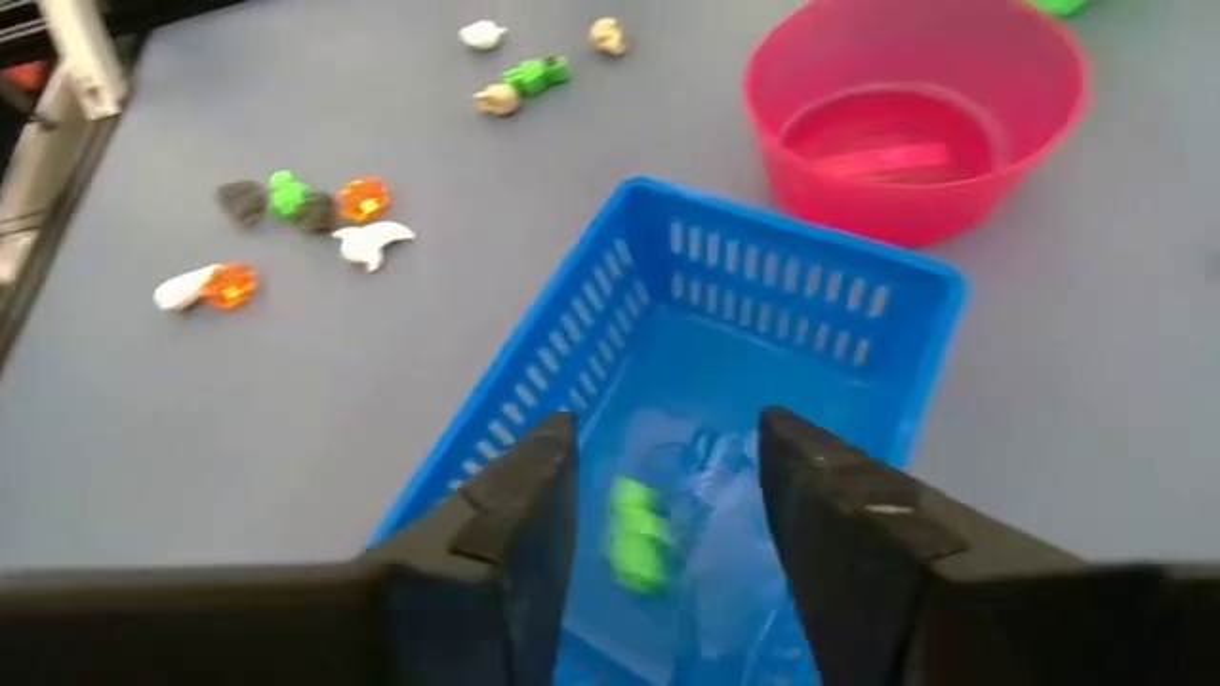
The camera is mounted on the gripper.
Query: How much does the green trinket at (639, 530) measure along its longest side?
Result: 3.6 centimeters.
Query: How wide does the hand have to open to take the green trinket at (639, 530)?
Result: 2.1 centimeters.
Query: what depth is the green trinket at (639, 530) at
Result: 19.7 centimeters.
